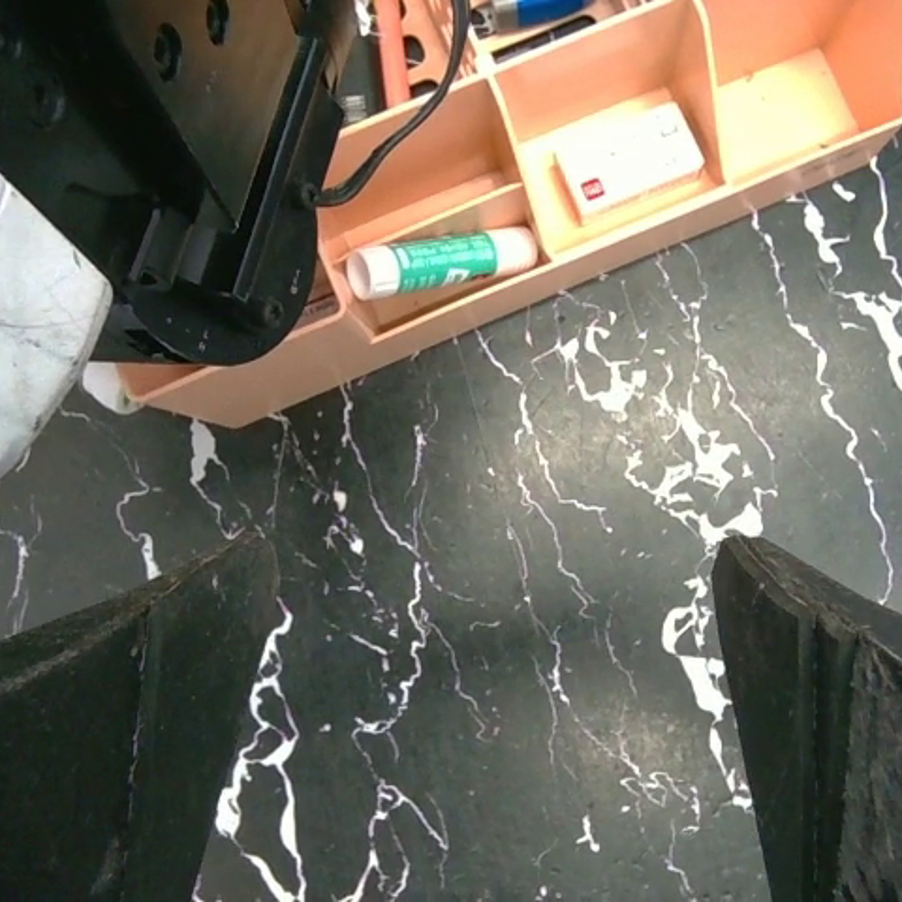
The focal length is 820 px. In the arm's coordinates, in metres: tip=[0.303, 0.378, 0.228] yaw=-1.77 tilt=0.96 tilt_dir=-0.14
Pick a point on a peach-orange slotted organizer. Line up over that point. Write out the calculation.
Peach-orange slotted organizer: at (782, 70)
Spot straight below the gripper: (545, 535)
Offset right in the picture ≈ 0.113 m
Offset up in the picture ≈ 0.216 m
Picture right, in the arm's axes = (cos(yaw), sin(yaw)) = (cos(-1.77), sin(-1.77)) = (-0.198, -0.980)
Picture up, in the arm's axes = (-sin(yaw), cos(yaw)) = (0.980, -0.198)
Move = offset right × picture right + offset up × picture up = 0.113 × (-0.198, -0.980) + 0.216 × (0.980, -0.198) = (0.189, -0.154) m
Goal = tip + move = (0.303, 0.378) + (0.189, -0.154) = (0.492, 0.224) m
Length of the move = √(0.189² + (-0.154)²) = 0.244 m
Already lined up (within 0.02 m)? 0.244 ≥ 0.02, so no
